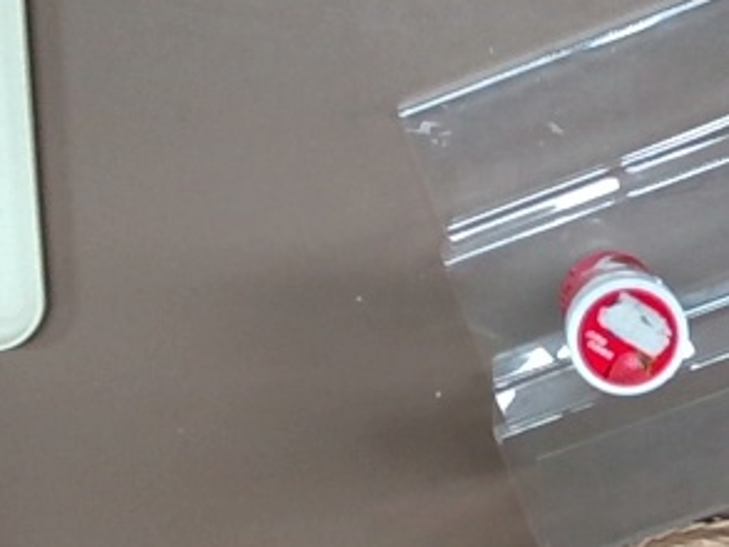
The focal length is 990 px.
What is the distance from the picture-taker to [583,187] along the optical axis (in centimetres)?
55.9

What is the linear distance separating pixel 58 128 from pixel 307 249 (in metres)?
0.152

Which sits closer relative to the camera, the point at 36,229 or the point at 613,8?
the point at 613,8

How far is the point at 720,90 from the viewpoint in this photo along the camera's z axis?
53.9 centimetres

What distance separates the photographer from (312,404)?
61.8 centimetres

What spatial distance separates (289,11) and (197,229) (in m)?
0.137

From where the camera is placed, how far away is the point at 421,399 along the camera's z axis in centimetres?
60.8

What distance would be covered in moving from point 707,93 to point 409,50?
17.0cm

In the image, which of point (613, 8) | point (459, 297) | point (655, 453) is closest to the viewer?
point (655, 453)

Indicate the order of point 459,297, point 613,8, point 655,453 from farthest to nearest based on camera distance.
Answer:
point 459,297, point 613,8, point 655,453

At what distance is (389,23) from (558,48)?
0.095 metres

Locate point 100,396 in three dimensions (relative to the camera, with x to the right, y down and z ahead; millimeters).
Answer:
(-157, 76, 637)

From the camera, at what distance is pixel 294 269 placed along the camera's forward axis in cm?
60.3

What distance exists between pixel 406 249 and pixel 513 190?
7.3 centimetres

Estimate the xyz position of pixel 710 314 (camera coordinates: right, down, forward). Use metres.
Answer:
(0.204, 0.024, 0.565)

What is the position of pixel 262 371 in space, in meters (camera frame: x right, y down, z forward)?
(-0.061, 0.060, 0.619)

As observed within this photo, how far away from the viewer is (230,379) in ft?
2.040

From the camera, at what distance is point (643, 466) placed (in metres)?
0.487

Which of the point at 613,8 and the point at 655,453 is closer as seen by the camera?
the point at 655,453

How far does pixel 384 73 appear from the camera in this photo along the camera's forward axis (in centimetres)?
57.0

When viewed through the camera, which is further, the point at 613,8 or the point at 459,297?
the point at 459,297

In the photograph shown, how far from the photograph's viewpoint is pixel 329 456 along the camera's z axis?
24.52 inches

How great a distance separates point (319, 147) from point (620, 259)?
8.05 inches
